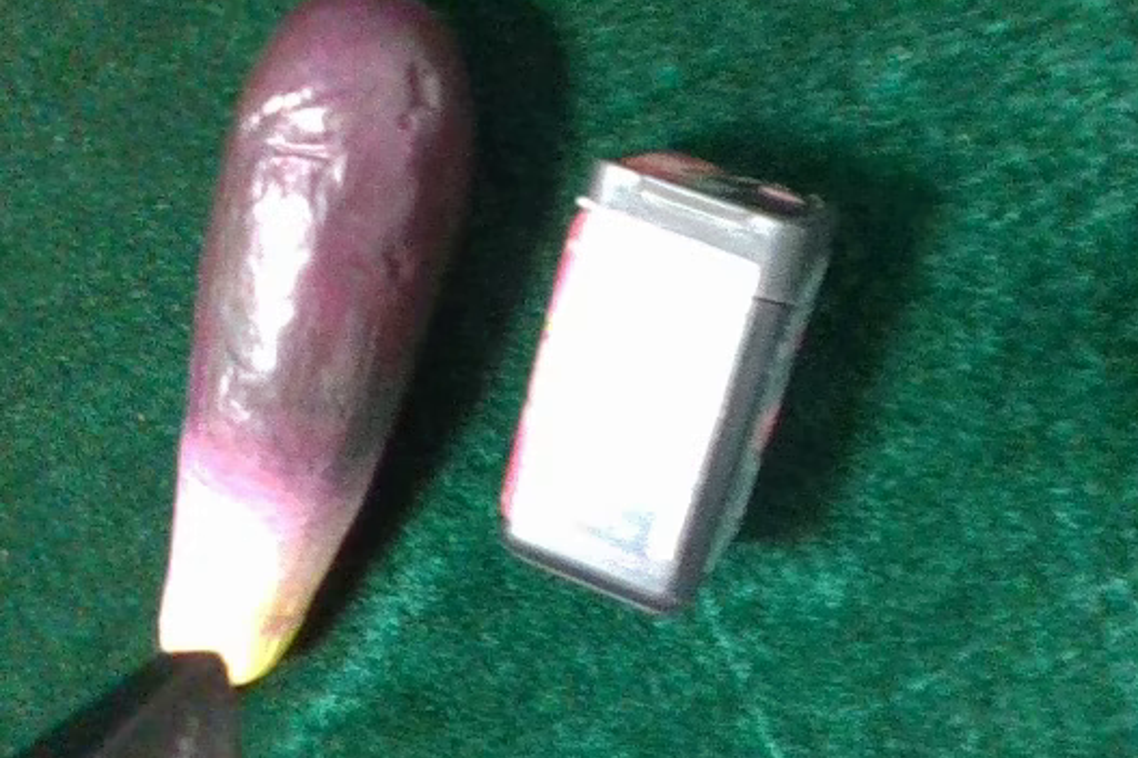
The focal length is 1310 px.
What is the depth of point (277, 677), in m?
0.310
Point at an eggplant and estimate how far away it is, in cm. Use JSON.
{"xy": [342, 184], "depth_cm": 23.7}
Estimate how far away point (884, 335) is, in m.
0.271
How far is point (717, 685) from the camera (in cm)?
29.4
